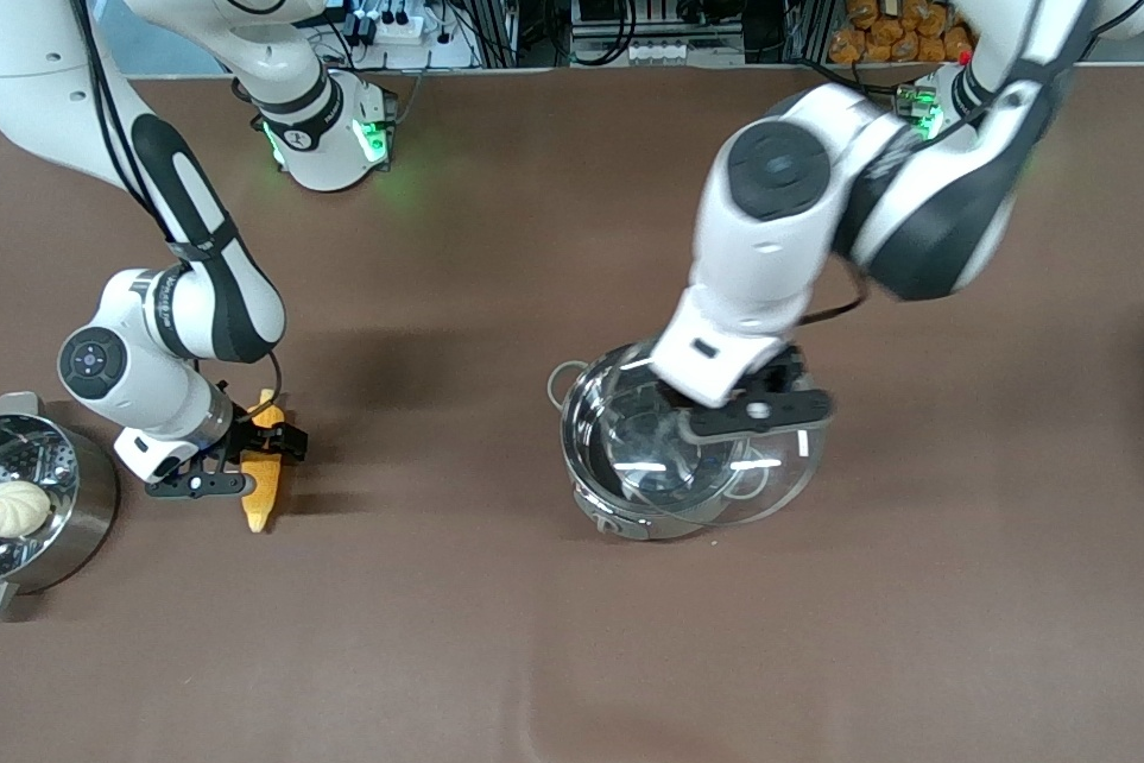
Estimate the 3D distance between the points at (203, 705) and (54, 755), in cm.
18.8
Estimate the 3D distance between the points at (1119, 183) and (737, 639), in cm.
95.3
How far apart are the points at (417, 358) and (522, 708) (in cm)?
52.9
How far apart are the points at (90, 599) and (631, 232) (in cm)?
91.9
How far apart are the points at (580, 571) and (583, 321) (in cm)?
37.6
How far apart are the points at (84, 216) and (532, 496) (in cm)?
88.9
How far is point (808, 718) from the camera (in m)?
0.985
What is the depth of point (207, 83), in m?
1.363
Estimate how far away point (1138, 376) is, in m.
1.139
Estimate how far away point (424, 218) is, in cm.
125.2
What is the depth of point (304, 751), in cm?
98.4
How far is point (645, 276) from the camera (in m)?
1.208
